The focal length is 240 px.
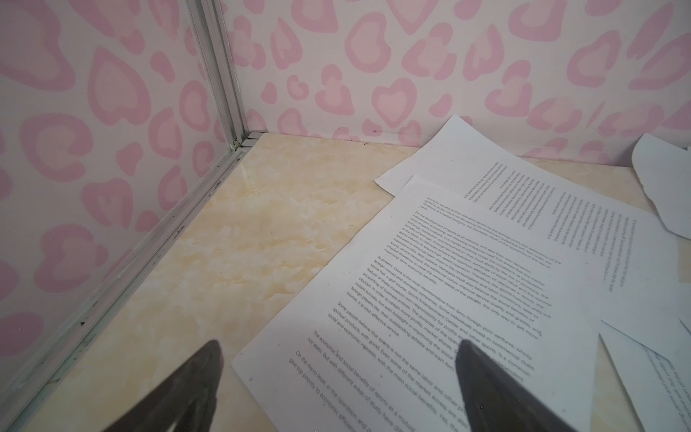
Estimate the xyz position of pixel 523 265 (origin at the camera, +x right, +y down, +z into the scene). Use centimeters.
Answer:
(18.7, 4.7, 24.3)

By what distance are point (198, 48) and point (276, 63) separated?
4.62 inches

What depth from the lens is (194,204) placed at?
0.36m

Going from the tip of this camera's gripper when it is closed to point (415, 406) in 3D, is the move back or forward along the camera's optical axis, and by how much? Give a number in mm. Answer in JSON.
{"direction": "forward", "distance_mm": 71}

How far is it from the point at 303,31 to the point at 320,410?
447 millimetres

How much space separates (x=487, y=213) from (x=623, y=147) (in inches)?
12.66

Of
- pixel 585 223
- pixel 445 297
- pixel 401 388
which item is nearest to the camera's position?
pixel 401 388

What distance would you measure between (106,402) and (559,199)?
49.2cm

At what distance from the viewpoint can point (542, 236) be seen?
269 mm

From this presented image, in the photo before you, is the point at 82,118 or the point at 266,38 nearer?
the point at 82,118

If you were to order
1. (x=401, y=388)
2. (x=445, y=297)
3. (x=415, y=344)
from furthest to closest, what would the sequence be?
(x=445, y=297), (x=415, y=344), (x=401, y=388)

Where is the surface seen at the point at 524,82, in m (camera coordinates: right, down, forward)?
(0.287, -0.191, 0.370)

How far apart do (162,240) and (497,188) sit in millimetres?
446

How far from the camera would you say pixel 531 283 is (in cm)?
22.9

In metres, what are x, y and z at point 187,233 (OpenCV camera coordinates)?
(-0.172, 0.019, 0.277)

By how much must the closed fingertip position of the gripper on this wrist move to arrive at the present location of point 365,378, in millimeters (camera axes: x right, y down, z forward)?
(21, 60, 82)

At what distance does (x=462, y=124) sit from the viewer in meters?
0.42

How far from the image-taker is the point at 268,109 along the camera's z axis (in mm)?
461

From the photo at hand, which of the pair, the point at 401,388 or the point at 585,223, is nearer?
the point at 401,388

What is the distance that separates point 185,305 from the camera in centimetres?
21.6

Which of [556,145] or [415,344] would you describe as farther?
[556,145]

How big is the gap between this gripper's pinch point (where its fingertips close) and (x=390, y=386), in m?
0.11

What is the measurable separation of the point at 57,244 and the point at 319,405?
0.932 ft

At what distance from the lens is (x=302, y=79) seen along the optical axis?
1.374 feet

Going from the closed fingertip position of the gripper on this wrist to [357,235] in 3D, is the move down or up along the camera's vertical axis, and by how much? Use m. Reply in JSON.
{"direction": "up", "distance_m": 0.030}

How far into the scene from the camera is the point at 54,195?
22.8cm

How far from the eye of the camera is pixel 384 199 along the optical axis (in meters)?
0.32
